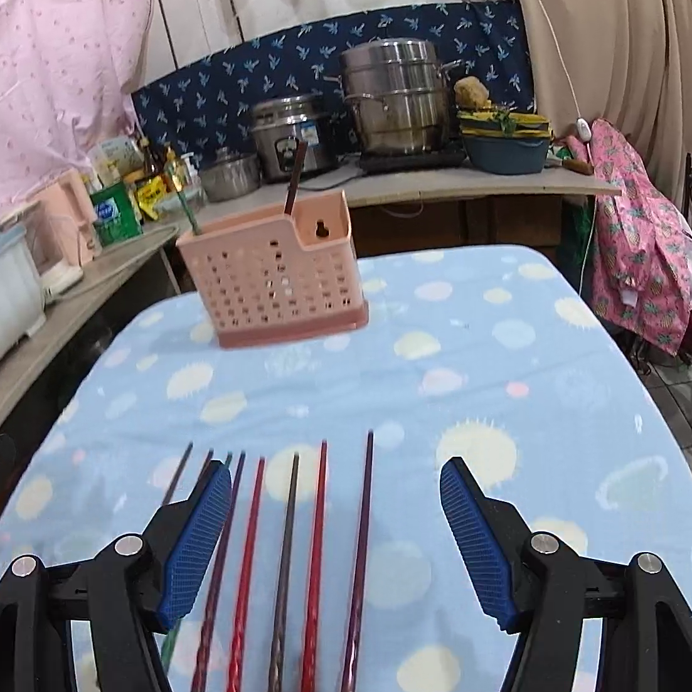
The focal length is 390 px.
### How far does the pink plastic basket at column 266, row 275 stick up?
143 millimetres

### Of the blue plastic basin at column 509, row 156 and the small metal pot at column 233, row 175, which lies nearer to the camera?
the blue plastic basin

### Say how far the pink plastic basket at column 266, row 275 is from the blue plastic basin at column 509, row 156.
714 millimetres

